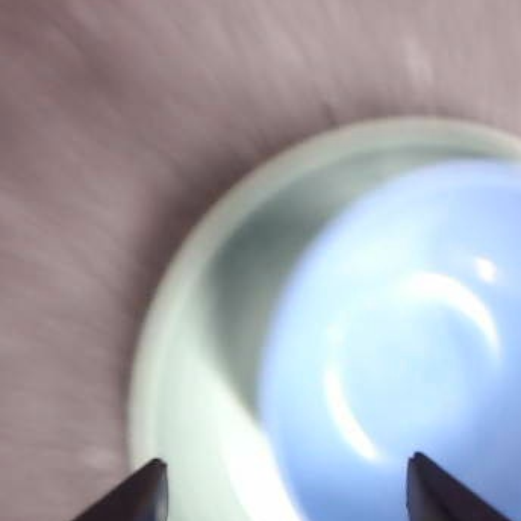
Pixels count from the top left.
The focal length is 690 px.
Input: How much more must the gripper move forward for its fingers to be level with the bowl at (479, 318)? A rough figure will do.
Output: About 14 cm along the axis.
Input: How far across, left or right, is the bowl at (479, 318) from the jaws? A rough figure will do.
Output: Roughly 7 cm right for the bowl at (479, 318).
